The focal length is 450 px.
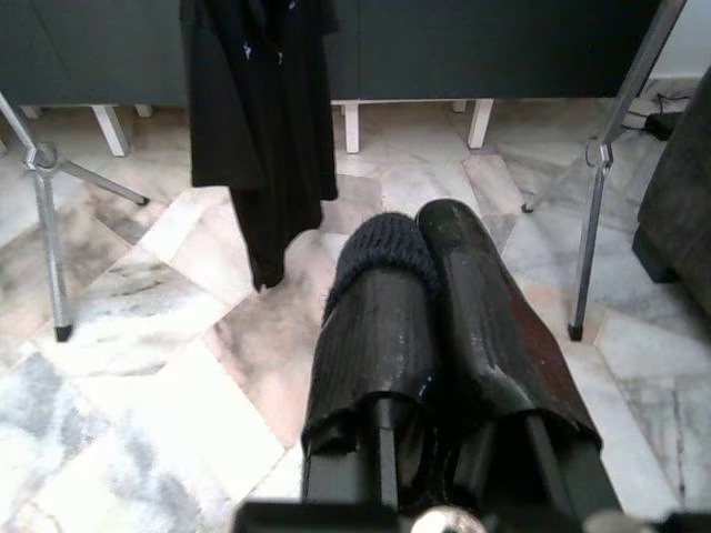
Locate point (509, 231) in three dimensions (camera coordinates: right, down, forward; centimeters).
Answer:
(39.5, -7.5, 115.4)

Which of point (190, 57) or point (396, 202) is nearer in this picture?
point (190, 57)

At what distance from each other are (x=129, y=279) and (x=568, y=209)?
1.140 m

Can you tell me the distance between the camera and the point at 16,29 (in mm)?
1033

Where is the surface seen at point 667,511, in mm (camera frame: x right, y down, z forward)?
(506, 410, 725)

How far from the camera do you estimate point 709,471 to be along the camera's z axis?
765 mm

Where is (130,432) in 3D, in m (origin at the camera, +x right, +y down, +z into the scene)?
(-0.414, 0.315, 0.810)

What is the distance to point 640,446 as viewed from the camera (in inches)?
31.16

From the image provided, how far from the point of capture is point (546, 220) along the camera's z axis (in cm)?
118.1

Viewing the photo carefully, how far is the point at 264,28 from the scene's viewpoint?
66.2cm

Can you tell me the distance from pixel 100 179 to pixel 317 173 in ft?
1.779

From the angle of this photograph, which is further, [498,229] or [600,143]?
[498,229]

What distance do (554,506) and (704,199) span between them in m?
1.032

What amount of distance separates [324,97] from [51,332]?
766 mm

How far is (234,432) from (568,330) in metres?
0.705

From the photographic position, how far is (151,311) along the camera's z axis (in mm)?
990

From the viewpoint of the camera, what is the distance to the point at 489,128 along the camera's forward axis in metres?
1.494

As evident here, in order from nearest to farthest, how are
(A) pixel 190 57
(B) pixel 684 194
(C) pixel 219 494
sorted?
(A) pixel 190 57 < (C) pixel 219 494 < (B) pixel 684 194

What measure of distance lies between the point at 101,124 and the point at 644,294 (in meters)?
1.518

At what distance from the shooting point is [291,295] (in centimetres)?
101.6

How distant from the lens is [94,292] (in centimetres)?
102.5

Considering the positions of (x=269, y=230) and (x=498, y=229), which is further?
(x=498, y=229)

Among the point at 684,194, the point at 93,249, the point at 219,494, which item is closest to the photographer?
the point at 219,494
